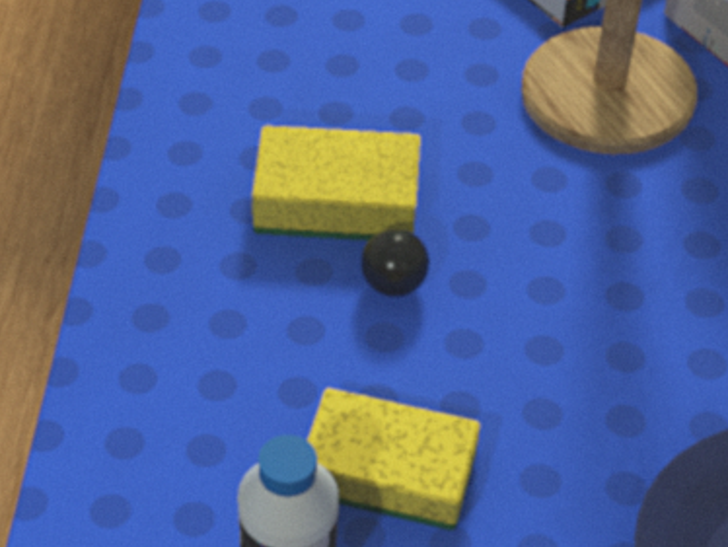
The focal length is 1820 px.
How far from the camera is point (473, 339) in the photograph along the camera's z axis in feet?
3.687

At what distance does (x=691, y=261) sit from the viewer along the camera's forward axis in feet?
3.841

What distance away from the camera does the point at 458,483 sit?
40.02 inches

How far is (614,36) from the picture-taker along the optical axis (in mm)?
1216

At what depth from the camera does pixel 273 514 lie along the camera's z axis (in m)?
0.931

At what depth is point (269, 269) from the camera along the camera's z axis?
1.157 meters
